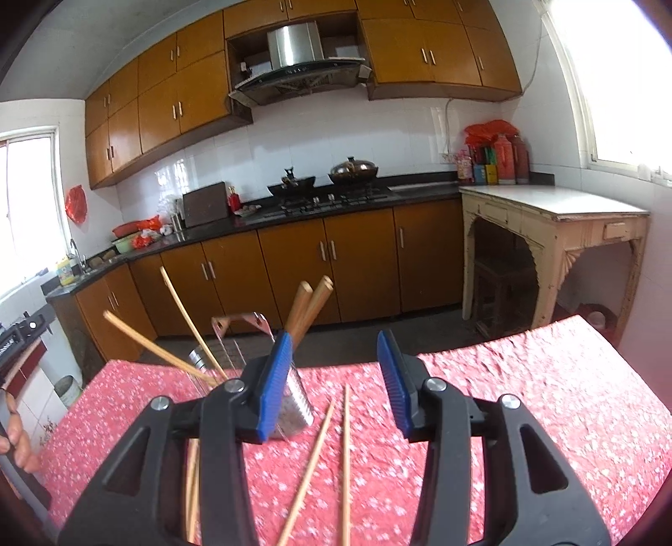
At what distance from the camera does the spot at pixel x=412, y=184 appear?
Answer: About 1.73 m.
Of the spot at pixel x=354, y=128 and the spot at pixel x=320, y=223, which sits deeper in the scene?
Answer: The spot at pixel x=354, y=128.
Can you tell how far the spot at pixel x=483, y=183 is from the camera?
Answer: About 1.52 m.
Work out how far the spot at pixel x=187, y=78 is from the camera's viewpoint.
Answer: About 1.14 m.
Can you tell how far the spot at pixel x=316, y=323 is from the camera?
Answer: About 1.57 m.
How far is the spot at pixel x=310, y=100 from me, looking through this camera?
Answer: About 1.54 m.
